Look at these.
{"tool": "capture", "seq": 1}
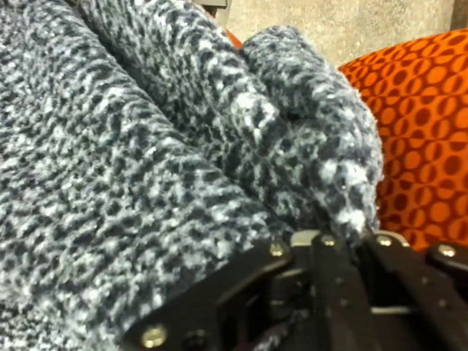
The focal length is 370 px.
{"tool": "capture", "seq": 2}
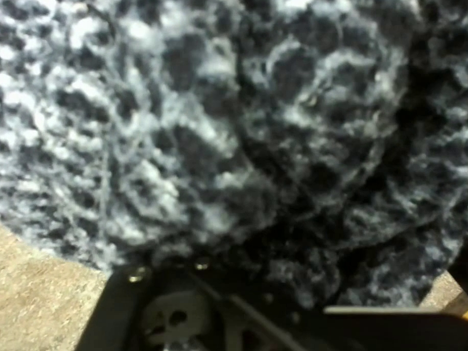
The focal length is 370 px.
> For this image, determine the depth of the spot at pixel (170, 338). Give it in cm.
11.4 centimeters.
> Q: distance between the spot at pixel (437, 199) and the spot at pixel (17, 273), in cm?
138.8 centimeters.
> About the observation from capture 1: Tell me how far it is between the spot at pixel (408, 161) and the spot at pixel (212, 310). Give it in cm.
20.9 centimeters.
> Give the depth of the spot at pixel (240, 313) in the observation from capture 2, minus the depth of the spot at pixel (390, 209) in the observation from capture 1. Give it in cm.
-16.9 centimeters.
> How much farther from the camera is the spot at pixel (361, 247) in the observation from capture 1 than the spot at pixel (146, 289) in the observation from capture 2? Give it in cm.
2.0 centimeters.
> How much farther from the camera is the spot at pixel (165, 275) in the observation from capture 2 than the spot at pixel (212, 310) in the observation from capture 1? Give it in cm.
2.1 centimeters.
